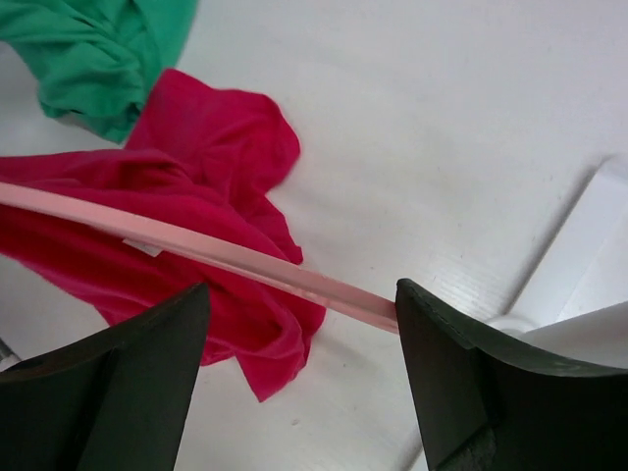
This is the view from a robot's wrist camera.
The distance separating the fabric at (206,152) from the fingertips is 11 in.
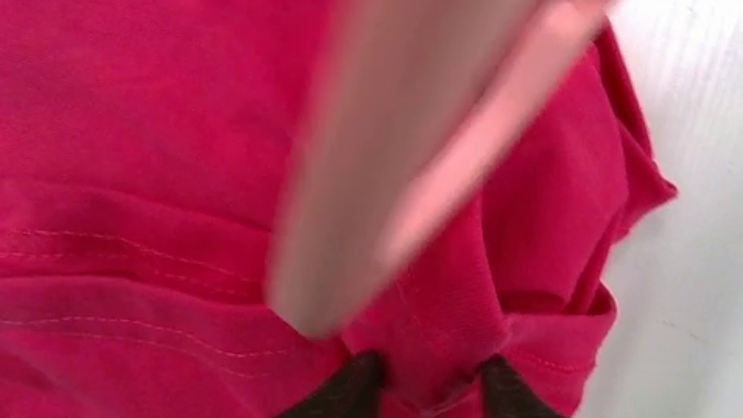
The distance separating the red fabric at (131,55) from the fingertips is 4 in.
